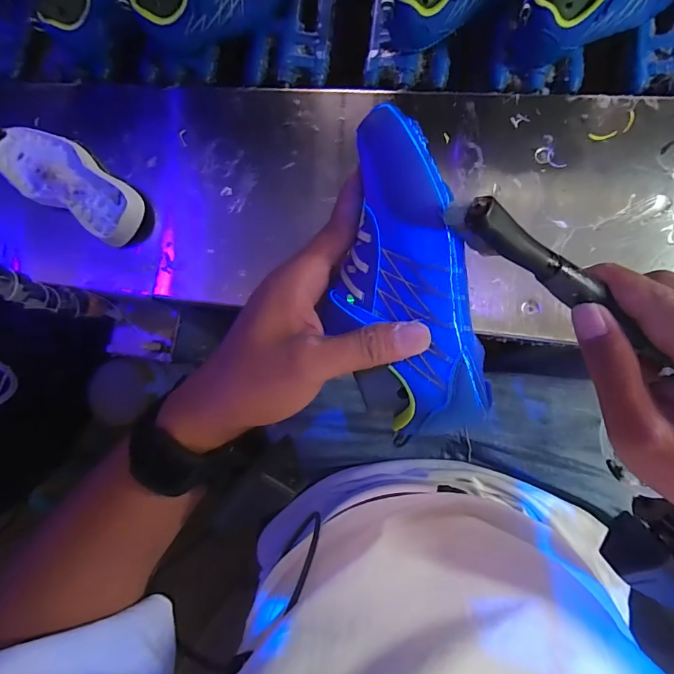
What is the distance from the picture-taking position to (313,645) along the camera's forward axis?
0.827ft

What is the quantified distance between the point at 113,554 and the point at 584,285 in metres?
0.315

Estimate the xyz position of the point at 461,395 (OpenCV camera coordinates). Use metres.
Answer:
(0.068, 0.030, 0.219)

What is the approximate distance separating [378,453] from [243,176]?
35.9 cm

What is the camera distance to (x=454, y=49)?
428 millimetres

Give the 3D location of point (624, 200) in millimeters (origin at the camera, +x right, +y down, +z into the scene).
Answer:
(266, -127, 358)

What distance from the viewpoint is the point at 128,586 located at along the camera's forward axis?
0.935 feet

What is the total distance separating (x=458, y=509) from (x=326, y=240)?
269mm

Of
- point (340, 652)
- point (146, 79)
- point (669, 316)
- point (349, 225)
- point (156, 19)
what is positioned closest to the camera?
point (669, 316)

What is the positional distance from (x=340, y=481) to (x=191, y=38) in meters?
0.536

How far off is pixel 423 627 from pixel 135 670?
17.8cm

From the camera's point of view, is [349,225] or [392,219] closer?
[392,219]

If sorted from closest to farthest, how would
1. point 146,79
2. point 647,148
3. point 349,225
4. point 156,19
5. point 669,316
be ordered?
1. point 669,316
2. point 349,225
3. point 647,148
4. point 156,19
5. point 146,79

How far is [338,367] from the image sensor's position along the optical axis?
0.669ft

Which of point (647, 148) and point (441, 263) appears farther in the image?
point (647, 148)

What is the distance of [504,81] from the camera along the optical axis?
417 mm

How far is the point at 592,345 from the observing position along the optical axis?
191 millimetres

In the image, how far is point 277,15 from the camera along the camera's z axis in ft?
1.515

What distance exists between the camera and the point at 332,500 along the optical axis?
1.507 ft

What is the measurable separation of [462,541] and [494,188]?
315 mm

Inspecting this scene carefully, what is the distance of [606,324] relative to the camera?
187 millimetres

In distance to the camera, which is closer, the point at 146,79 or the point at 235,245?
the point at 235,245

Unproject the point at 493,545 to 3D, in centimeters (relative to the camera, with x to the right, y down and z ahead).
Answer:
(12.5, 16.5, 33.1)
